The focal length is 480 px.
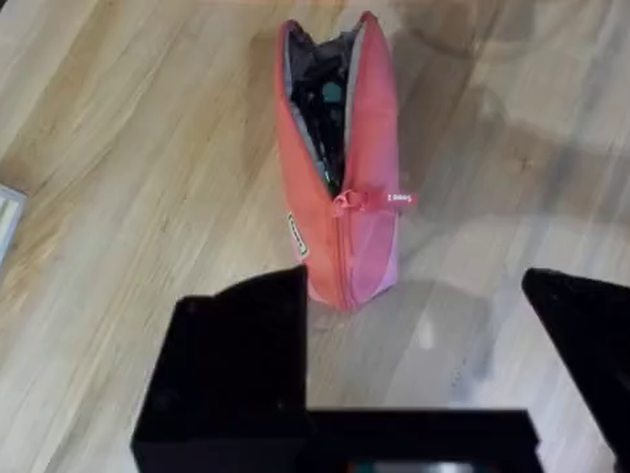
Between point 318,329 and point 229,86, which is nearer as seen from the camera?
point 318,329

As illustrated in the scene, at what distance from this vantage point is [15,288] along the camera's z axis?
0.424m

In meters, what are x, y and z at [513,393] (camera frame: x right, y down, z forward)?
(0.163, 0.128, 0.392)

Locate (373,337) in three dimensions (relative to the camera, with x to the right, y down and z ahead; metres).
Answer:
(0.049, 0.085, 0.405)

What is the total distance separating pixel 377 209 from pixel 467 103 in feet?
0.556

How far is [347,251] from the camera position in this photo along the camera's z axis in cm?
33.1

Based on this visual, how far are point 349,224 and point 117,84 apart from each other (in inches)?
11.20

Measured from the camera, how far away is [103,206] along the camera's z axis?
0.435 m

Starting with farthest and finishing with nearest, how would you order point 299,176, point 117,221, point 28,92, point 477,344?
point 28,92 > point 117,221 > point 477,344 > point 299,176

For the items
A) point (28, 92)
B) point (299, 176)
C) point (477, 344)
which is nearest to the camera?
point (299, 176)

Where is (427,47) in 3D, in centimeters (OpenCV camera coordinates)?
(10.6, -17.7, 45.3)

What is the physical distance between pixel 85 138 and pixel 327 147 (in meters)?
0.233

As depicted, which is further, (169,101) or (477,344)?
(169,101)

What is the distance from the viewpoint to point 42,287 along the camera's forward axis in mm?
423

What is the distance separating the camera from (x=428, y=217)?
42.2 centimetres

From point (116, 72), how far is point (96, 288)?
208 millimetres

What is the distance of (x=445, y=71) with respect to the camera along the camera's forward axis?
1.470 feet

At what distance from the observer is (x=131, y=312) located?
16.39 inches

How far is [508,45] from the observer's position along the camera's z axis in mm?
451

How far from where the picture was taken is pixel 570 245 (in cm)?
41.4

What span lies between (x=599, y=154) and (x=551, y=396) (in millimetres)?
214

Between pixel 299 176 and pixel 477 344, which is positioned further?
pixel 477 344

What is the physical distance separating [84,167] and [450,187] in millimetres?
336
